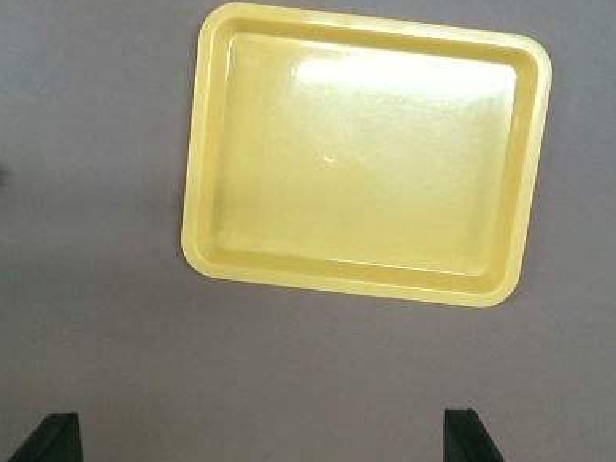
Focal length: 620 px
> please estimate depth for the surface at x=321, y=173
About 612 mm from the camera.
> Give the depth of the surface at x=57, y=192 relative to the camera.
The surface at x=57, y=192 sits about 619 mm away.
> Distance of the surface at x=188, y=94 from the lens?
Around 599 mm.
